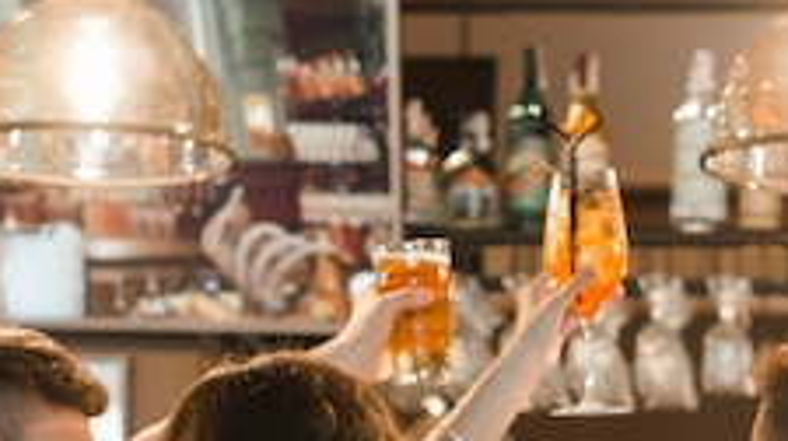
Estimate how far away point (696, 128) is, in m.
5.02
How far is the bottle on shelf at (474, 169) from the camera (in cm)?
503.1
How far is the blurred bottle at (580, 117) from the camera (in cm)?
449.6
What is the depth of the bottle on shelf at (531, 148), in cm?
514.5
